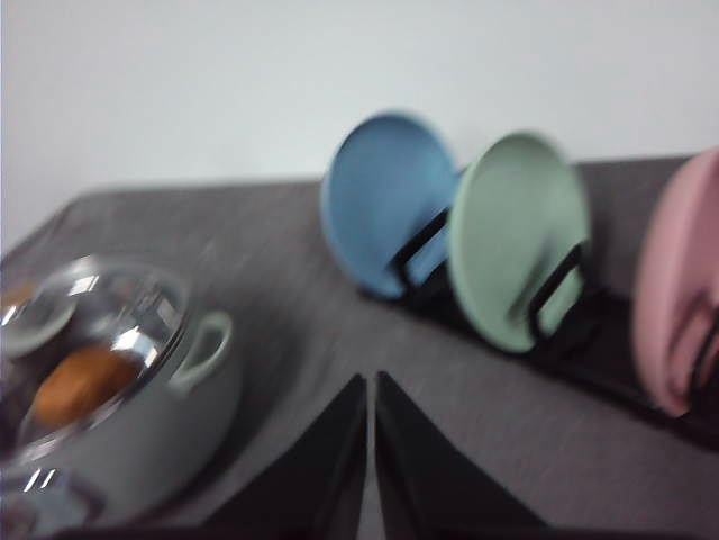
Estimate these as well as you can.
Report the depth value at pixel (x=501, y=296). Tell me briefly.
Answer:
Looking through the camera, pixel (x=501, y=296) is about 47.1 cm away.
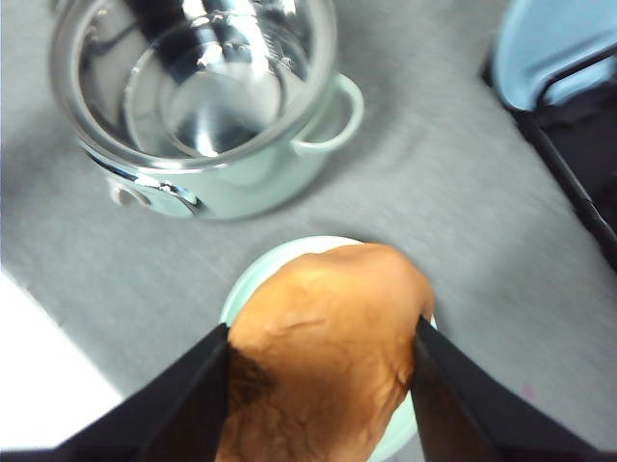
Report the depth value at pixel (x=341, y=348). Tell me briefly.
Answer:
Looking through the camera, pixel (x=341, y=348) is about 9.9 cm away.
